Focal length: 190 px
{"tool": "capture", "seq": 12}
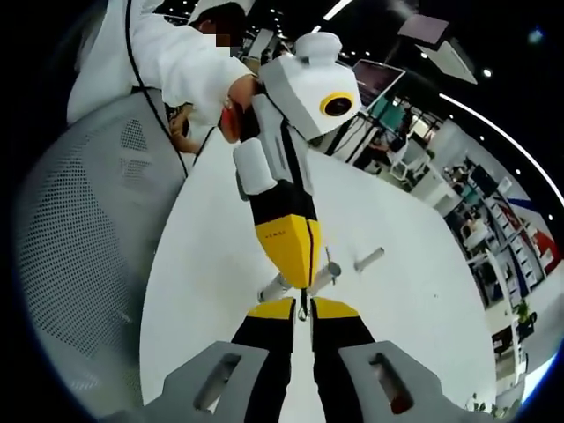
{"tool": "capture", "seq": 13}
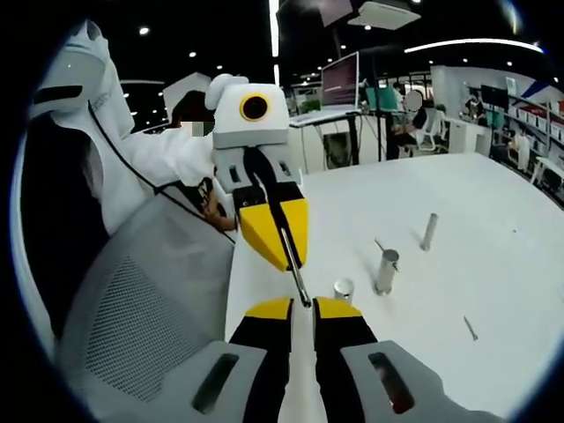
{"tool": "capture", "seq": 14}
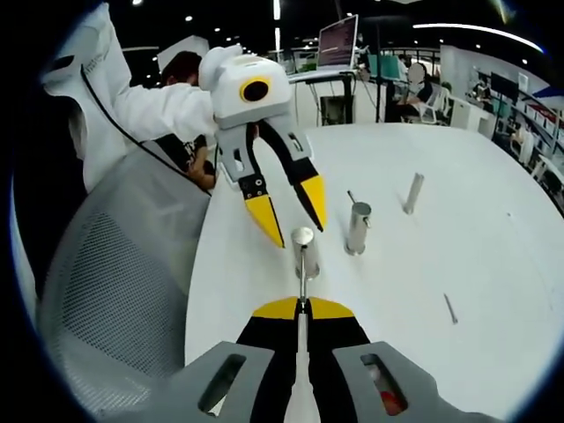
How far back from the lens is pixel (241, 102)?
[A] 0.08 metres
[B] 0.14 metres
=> B
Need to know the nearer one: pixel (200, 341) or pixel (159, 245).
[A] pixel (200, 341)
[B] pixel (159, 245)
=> A
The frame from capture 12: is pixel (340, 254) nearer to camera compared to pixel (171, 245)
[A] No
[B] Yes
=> A
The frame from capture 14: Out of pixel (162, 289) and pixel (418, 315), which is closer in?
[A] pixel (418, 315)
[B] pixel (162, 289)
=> A
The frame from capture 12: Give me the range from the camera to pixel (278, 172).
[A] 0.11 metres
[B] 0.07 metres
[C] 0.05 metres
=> A
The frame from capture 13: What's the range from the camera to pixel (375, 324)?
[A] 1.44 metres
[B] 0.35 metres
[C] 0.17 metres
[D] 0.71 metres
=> C
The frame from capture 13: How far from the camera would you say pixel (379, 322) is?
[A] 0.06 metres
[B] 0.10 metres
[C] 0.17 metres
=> C
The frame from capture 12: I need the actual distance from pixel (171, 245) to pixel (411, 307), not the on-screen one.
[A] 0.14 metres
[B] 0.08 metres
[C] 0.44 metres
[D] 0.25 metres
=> C
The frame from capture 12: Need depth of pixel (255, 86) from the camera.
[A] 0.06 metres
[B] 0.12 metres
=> B
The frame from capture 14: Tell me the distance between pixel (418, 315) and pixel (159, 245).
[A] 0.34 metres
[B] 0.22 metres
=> A
